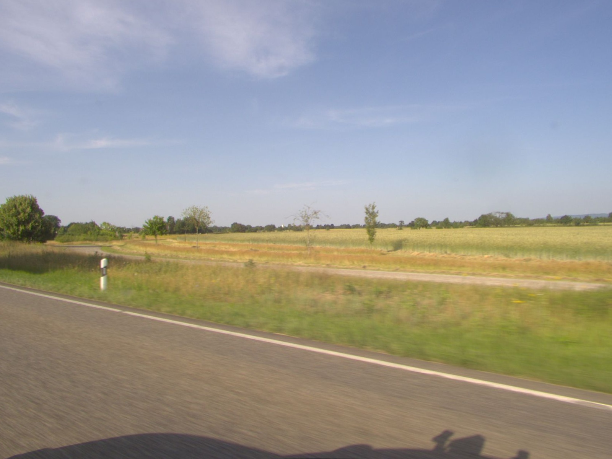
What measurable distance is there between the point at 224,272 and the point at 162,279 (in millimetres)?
2226

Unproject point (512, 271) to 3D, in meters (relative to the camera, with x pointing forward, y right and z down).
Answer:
(18.12, 10.12, 1.96)

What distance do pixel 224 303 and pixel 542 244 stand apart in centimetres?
2824

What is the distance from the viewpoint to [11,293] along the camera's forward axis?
35.0 ft

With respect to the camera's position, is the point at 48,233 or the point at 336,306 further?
the point at 48,233

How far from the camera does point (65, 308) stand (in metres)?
8.50

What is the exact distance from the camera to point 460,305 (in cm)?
830

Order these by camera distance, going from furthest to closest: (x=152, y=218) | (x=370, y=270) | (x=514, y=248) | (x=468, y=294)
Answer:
(x=152, y=218), (x=514, y=248), (x=370, y=270), (x=468, y=294)

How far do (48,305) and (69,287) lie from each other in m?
2.29

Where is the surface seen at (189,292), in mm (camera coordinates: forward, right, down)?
(10980, -3392, 1761)

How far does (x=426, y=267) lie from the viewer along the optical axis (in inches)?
814

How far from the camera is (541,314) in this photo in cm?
756

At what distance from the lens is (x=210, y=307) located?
7.93 meters

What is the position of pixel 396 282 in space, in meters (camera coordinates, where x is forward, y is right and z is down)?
(14.10, 3.44, 1.92)

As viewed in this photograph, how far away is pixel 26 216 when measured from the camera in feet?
171

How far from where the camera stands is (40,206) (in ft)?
180

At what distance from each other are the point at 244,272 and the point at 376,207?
80.3 ft

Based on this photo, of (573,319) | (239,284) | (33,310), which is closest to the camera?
(573,319)

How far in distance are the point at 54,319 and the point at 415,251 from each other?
33941 mm

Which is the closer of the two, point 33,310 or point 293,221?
point 33,310

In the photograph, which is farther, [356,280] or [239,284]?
[356,280]

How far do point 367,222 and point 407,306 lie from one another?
28.8 meters

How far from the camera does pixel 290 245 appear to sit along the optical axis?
168 ft
